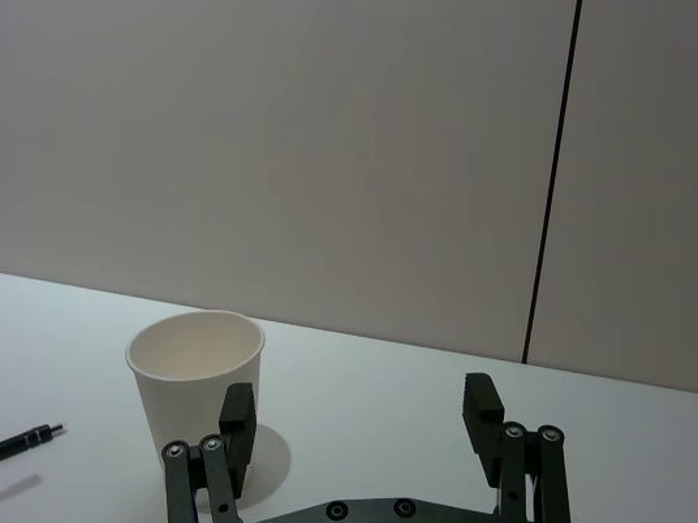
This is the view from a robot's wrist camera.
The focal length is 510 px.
The vector from point (259, 306) to the cup at (195, 381) has a length of 30.8 centimetres.
The offset in depth of point (317, 423) relative to the cup at (195, 381) is 14.1 centimetres.
Point (287, 298) and point (317, 423) sit about 18.6 centimetres from each other.
The picture puts point (287, 298) at a depth of 60.2 centimetres.
Point (287, 266) lies at a distance from point (310, 184) of about 10.3 centimetres.
